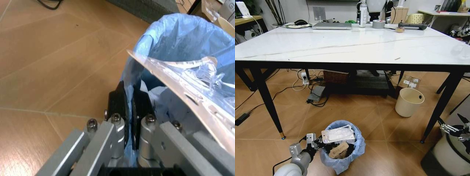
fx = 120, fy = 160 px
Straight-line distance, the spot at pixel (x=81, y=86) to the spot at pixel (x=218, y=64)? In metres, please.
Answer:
0.40 m
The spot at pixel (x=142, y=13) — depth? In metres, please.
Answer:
0.81 m
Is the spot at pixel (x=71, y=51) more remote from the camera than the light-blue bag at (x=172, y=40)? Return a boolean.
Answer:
True
